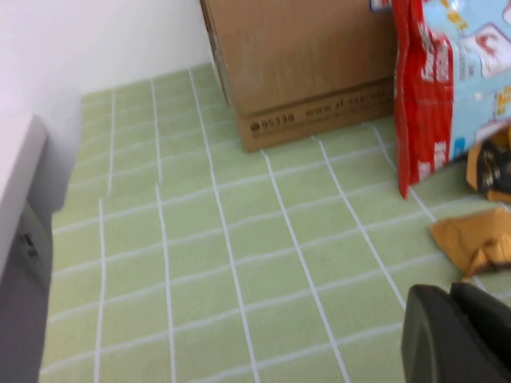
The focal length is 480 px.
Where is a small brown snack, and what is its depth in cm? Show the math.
Location: (471, 240)
Opposite edges: (468, 214), (480, 272)
Size in the image = √((480 − 468)² + (272 − 214)²) = 59 px
Actual size ≈ 3.8 cm
Depth = focal length × actual size / size in the image = 480 × 3.8 / 59 = 30.9 cm
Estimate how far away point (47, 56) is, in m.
0.574
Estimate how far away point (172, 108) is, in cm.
54.8
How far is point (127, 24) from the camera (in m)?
0.569
